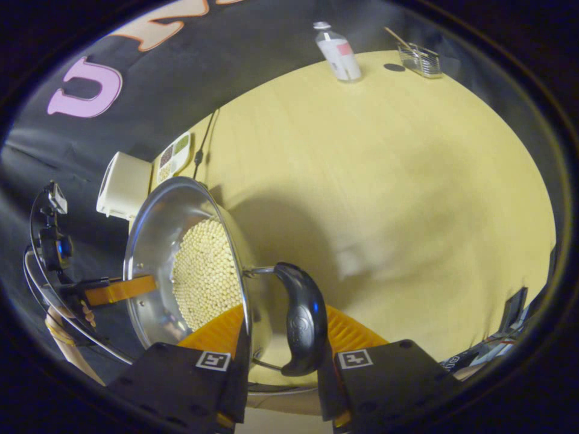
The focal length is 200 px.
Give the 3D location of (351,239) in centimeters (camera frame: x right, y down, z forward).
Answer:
(8.5, 3.4, 25.5)

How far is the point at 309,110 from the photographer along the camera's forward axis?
339 millimetres

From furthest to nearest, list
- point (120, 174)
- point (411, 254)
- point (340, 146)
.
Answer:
point (120, 174), point (340, 146), point (411, 254)

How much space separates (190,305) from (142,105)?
59.2cm

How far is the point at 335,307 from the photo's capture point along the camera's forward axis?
9.57 inches

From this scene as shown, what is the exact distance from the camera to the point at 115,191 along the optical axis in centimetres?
39.6

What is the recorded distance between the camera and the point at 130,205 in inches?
17.89

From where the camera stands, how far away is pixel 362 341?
79 mm

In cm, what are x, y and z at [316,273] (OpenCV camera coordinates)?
(4.0, 9.2, 26.5)

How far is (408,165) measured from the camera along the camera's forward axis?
0.24 meters

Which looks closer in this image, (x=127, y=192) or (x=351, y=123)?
(x=351, y=123)

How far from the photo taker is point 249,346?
0.08m

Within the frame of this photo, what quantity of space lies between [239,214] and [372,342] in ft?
1.02

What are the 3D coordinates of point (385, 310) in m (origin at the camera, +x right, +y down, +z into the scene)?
(0.134, 0.144, 0.215)

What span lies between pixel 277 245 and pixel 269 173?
0.14 metres

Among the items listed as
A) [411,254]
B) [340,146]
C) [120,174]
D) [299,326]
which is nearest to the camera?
[299,326]

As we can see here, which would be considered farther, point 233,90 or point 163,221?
point 233,90

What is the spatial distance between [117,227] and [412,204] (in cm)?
115.6

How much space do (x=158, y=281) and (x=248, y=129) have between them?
395 mm

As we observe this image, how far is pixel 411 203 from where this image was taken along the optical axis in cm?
23.3

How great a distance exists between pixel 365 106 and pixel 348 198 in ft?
0.71

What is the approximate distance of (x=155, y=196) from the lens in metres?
0.22

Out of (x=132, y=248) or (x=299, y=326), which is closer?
(x=299, y=326)
